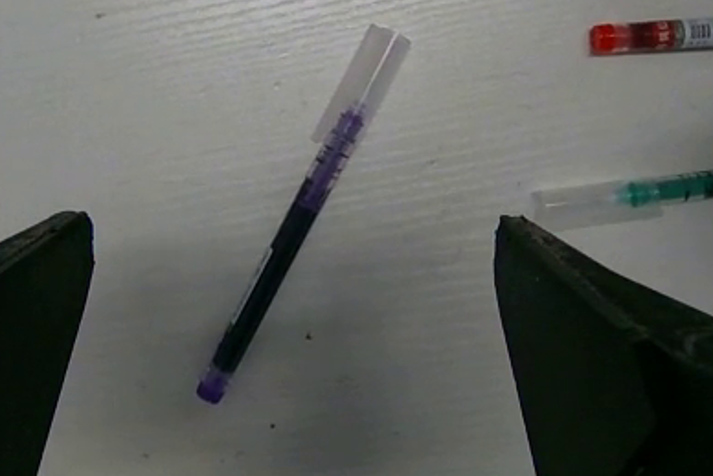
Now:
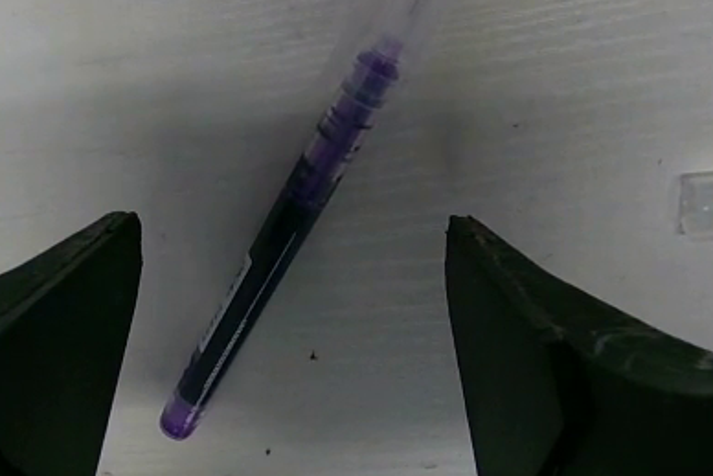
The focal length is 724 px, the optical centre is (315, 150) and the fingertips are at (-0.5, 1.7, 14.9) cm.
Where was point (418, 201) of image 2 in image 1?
[373, 215]
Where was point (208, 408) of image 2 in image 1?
[234, 377]
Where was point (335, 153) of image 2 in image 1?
[327, 172]
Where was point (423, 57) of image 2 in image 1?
[375, 119]
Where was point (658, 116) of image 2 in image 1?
[514, 155]
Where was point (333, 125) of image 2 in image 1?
[326, 155]
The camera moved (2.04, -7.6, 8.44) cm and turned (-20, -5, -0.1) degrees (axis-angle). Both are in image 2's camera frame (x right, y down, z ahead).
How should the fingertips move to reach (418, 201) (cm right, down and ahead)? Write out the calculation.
Match in image 1: (373, 215)
Lens distortion: small
Corrected for the turn = (373, 215) rotated by (20, 5, 0.1) degrees = (441, -43)
Disparity in y = -43 - 201 = -244 px
Pixels from centre = -43 - 150 = -193 px
Depth = (focal length × move down - pixels from centre × move ahead) / disparity = (724 × (-7.6) - (-193) × 8.44) / (-244) = (-5502.4 - (-1628.92)) / (-244) = -3873.48 / (-244) = 15.9 cm
Right of the camera = (x - centre x) × depth / focal length = (418 - 315) × 15.9 / 724 = 2.3 cm
Down from the camera = (y - centre y) × depth / focal length = (201 - 150) × 15.9 / 724 = 1.1 cm
From the fingertips = (right, down, depth) - fingertips = (2.3, 1.1, 15.9) - (-0.5, 1.7, 14.9) = (2.8, -0.6, 1.0) cm
Between the fingers? maybe
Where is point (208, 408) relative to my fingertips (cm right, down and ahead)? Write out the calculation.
Match in image 1: (234, 377)
Lens distortion: small
Corrected for the turn = (234, 377) rotated by (20, 5, 0.1) degrees = (300, 116)
Disparity in y = 116 - 408 = -292 px
Pixels from centre = 116 - 150 = -34 px
Depth = (focal length × move down - pixels from centre × move ahead) / disparity = (724 × (-7.6) - (-34) × 8.44) / (-292) = (-5502.4 - (-286.96)) / (-292) = -5215.44 / (-292) = 17.9 cm
Right of the camera = (x - centre x) × depth / focal length = (208 - 315) × 17.9 / 724 = -2.6 cm
Down from the camera = (y - centre y) × depth / focal length = (408 - 150) × 17.9 / 724 = 6.4 cm
From the fingertips = (right, down, depth) - fingertips = (-2.6, 6.4, 17.9) - (-0.5, 1.7, 14.9) = (-2.1, 4.7, 3.0) cm
Between the fingers? no
